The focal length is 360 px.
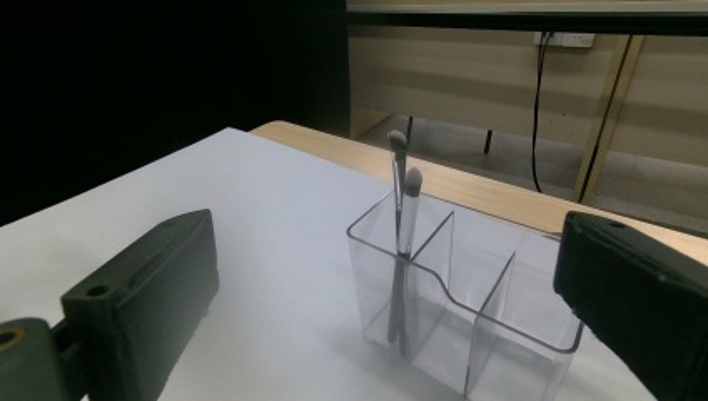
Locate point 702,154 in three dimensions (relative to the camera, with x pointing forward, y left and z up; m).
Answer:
(1.086, -1.054, 0.139)

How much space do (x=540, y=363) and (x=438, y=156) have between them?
1721 mm

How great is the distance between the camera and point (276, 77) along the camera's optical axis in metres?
1.344

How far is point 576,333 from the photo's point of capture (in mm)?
167

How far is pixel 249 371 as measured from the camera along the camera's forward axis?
0.843ft

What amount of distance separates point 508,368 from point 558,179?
1602 millimetres

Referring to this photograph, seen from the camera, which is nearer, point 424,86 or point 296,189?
point 296,189

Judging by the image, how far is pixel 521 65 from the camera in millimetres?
1263

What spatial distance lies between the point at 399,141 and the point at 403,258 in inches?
3.30

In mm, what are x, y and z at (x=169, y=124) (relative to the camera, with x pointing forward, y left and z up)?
(1064, 540, 225)

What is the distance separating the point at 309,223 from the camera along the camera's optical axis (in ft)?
1.282

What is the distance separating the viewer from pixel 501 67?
4.291 feet

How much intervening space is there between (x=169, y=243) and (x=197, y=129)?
1187 millimetres

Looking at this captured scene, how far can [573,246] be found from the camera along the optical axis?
0.283 feet

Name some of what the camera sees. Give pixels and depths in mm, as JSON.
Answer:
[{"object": "brushes", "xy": [404, 218], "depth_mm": 180}, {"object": "organizer", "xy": [501, 308], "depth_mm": 218}]

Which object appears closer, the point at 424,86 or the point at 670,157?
the point at 670,157

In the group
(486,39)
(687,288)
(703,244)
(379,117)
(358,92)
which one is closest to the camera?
(687,288)

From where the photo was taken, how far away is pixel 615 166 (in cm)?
159.7
